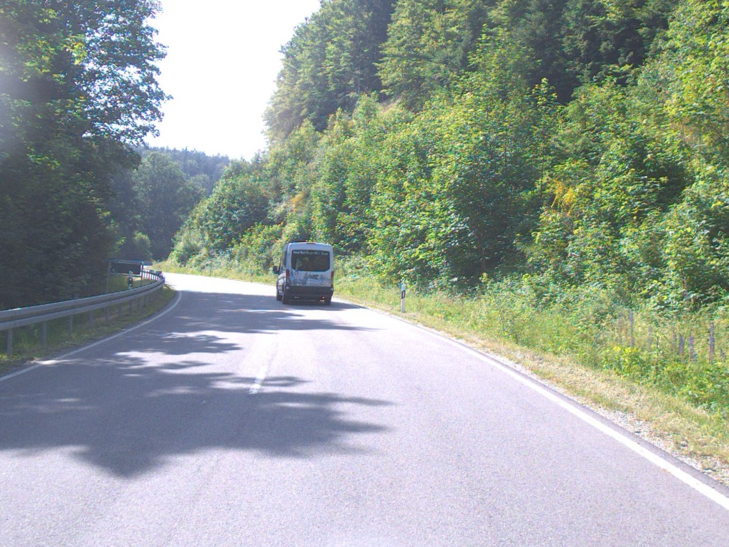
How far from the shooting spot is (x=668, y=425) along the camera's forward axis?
8.13m

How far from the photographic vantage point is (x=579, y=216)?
28278 millimetres

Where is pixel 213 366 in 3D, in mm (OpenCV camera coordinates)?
(-2370, 1392, 13088)

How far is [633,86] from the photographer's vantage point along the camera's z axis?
1502 inches

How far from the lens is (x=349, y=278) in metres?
53.0

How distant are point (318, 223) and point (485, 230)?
40455 millimetres

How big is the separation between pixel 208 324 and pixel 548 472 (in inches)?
686

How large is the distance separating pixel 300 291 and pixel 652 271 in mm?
16705

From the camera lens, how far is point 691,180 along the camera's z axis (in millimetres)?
22026

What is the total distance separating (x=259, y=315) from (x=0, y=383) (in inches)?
590

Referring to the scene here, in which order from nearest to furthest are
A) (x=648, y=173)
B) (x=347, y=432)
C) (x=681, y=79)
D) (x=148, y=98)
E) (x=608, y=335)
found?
(x=347, y=432) → (x=608, y=335) → (x=681, y=79) → (x=648, y=173) → (x=148, y=98)

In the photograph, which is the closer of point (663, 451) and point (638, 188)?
point (663, 451)

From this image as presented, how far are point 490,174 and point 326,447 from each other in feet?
96.5

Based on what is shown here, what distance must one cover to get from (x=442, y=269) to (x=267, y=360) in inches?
950

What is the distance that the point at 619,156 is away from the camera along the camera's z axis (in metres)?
23.3

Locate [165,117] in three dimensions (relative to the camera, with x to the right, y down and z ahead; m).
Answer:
(-11.79, -8.86, 49.55)

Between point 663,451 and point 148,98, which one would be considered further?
point 148,98

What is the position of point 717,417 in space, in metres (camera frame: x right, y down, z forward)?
(4.08, 1.59, 9.47)

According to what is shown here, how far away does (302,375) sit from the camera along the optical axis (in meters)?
12.0

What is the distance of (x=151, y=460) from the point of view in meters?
6.75

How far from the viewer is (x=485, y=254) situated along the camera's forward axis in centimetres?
3260

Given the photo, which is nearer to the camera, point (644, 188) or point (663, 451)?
point (663, 451)

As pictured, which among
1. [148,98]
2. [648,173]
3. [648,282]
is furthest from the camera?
[148,98]
